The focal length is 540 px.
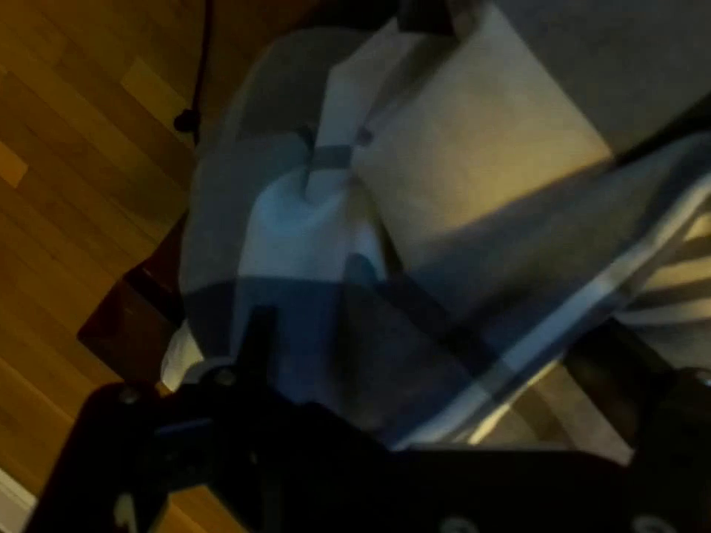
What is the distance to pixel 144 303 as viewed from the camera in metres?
0.47

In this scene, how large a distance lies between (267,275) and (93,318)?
15.34 inches

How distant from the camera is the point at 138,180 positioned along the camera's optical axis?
1.02m

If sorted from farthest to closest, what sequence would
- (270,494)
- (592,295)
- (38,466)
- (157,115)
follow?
(38,466) > (157,115) > (592,295) > (270,494)

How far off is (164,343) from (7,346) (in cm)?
97.1

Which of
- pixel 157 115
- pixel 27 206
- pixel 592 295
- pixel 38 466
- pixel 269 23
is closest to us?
pixel 592 295

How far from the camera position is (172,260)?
1.634 ft

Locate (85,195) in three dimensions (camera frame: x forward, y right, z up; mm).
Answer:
(1046, -537, 141)

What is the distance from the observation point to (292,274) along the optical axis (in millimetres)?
164

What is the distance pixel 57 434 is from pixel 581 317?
1.43 metres

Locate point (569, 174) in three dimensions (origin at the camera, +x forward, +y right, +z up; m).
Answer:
(0.148, 0.056, 0.024)

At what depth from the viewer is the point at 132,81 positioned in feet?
3.13

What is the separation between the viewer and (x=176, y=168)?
99.7 cm

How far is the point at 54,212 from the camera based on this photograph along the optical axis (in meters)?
1.07

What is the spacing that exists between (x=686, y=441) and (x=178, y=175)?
1.01 metres

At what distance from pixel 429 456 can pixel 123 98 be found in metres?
1.04

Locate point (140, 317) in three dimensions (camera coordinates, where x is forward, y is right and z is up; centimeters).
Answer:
(47.4, -19.3, -4.6)

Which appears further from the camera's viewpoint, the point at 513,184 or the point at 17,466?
the point at 17,466

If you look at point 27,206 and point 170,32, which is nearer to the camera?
point 170,32

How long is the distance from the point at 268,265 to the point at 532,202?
7.8 cm

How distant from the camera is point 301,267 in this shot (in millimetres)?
165

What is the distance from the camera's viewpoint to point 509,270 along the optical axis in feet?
0.48

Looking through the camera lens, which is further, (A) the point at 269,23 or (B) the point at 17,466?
(B) the point at 17,466
